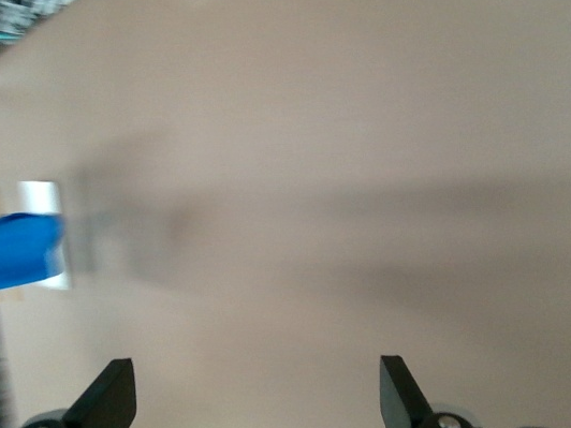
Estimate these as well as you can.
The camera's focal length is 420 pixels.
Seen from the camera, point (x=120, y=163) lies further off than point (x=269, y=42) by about 9 inches.
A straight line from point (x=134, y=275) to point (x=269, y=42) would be 18 inches long.
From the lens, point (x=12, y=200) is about 42 inches away.
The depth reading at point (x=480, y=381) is 14 inches.
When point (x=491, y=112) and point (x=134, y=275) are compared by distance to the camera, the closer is point (x=491, y=112).
